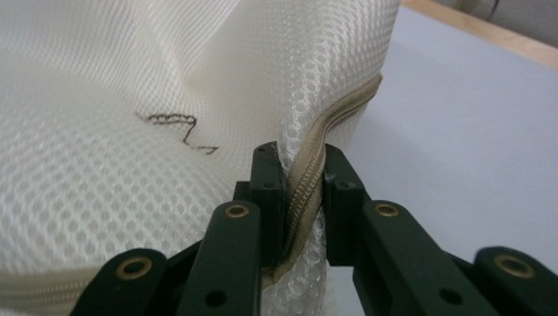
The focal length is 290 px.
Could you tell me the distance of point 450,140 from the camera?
0.705 ft

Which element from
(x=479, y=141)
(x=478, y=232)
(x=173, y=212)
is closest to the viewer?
(x=173, y=212)

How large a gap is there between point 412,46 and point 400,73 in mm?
45

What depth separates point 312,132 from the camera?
0.109 metres

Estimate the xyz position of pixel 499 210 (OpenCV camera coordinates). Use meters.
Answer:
(0.143, 0.034, 0.184)

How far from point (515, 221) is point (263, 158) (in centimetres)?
17.9

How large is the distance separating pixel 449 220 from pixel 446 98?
0.113 m

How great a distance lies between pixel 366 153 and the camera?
20.8cm

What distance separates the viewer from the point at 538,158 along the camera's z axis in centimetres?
20.6

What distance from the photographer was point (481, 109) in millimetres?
233

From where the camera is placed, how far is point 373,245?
6.4cm

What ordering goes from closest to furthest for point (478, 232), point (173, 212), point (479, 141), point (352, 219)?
point (352, 219), point (173, 212), point (478, 232), point (479, 141)

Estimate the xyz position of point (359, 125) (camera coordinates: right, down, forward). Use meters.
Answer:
(0.063, -0.025, 0.222)

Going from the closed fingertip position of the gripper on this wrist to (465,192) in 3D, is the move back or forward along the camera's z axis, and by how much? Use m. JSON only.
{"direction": "forward", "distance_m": 0.078}

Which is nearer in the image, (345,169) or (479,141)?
(345,169)

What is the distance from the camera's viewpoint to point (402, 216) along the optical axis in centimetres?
7.0

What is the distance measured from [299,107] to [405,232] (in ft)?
0.213

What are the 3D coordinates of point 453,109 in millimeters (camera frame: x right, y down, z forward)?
(142, -39, 232)

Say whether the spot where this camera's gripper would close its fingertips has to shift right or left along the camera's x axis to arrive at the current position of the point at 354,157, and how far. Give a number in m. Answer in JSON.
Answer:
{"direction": "right", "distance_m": 0.046}

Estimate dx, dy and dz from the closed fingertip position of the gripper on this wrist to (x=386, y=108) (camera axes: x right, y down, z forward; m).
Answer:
(0.079, -0.047, 0.120)

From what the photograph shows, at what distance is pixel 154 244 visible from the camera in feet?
0.335

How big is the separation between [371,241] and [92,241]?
9.6cm

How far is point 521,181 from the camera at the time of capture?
196mm

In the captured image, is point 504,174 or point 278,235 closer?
point 278,235

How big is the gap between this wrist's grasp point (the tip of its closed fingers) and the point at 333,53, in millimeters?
53

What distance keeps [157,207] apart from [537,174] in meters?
0.245

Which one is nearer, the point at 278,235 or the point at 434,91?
the point at 278,235
